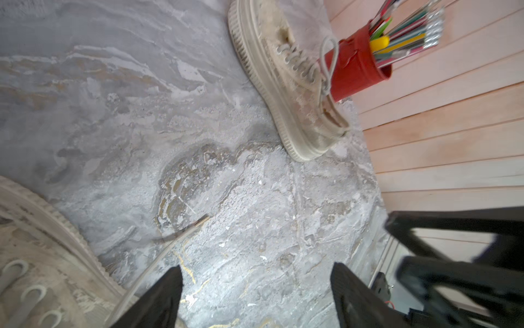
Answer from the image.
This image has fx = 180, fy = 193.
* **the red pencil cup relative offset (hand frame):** right: 7 inches; up: 3 inches; forward: 11 inches
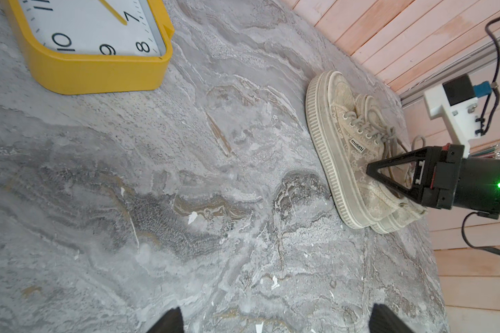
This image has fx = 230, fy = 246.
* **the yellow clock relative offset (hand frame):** left: 6 inches; up: 4 inches; forward: 6 inches
